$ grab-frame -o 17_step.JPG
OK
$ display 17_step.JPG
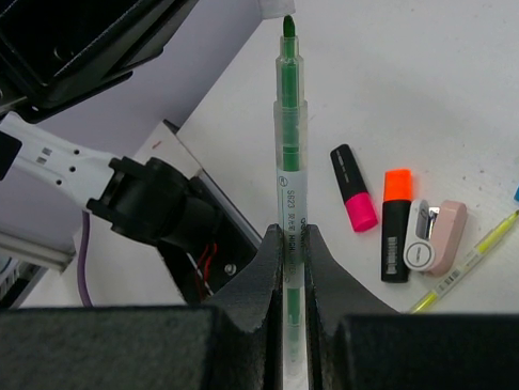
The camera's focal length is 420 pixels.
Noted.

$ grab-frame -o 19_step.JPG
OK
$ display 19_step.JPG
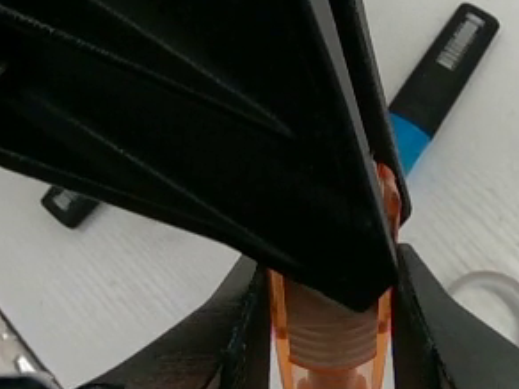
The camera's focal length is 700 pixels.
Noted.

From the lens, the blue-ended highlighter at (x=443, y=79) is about 34cm away.
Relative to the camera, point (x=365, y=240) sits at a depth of 12cm.
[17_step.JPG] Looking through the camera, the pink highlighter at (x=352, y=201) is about 41cm away.
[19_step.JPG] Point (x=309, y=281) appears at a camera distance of 12cm.
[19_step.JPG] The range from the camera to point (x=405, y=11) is 36cm.
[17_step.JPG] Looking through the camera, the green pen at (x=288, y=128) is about 12cm away.
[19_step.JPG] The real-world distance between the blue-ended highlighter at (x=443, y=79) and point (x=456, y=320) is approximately 26cm.
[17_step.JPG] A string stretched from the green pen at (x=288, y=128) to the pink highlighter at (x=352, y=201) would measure 29cm.
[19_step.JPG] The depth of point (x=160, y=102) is 11cm.
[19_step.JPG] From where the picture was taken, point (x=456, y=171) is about 34cm away.
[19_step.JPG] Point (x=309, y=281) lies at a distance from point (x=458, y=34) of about 26cm.
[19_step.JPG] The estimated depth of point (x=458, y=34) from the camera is 34cm.
